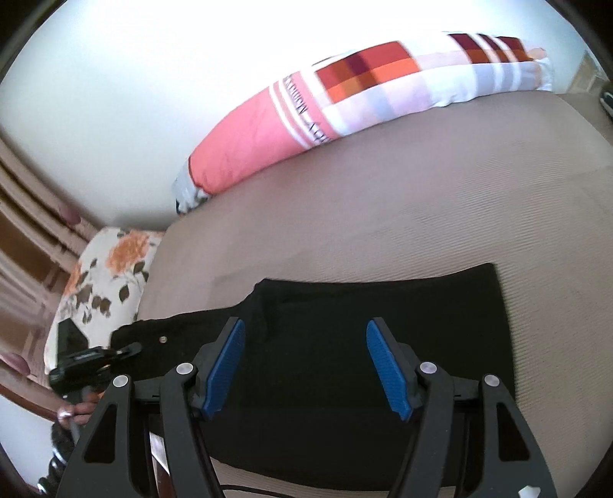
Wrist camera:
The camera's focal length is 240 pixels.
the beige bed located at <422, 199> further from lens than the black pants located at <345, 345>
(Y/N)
Y.
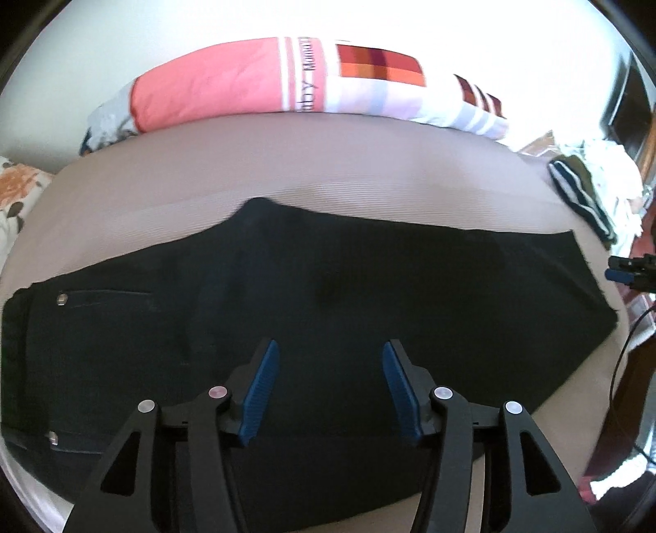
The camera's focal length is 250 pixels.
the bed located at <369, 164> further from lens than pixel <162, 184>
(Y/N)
Y.
